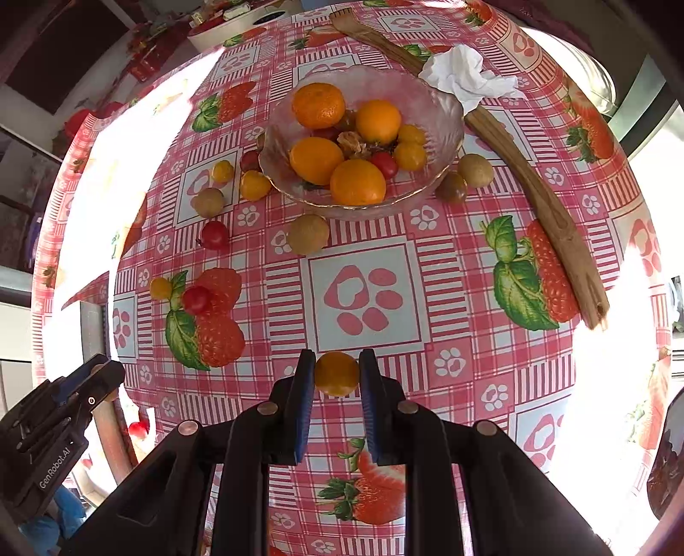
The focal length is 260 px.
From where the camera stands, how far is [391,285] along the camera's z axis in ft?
0.525

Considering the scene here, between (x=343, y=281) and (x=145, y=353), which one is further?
(x=145, y=353)

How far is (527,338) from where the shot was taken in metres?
0.135

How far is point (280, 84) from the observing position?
0.712 ft

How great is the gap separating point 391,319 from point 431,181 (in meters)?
0.083

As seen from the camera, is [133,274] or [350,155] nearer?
[350,155]

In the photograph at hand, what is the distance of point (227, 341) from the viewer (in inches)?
6.97

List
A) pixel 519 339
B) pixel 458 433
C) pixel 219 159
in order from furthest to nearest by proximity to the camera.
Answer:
pixel 219 159
pixel 519 339
pixel 458 433

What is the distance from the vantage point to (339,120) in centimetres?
15.2

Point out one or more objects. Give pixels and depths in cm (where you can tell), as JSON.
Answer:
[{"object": "crumpled white tissue", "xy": [466, 77]}, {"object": "small yellow-orange tomato", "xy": [337, 373], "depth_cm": 10.9}, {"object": "strawberry-print cloth", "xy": [364, 295], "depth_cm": 16.3}, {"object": "glass bowl", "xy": [436, 107]}, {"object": "long wooden stick", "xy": [535, 193], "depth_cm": 13.9}]

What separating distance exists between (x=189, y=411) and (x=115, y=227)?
248 mm

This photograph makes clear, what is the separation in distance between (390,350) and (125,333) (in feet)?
0.836

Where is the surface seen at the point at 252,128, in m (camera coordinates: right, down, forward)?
(-0.080, -0.158, 0.210)

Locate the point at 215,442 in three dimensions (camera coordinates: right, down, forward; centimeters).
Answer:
(-3.5, 4.4, 6.2)

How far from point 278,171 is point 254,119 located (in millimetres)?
122

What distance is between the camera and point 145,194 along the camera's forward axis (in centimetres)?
23.1

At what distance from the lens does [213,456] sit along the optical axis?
0.193ft

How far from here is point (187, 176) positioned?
0.217 m
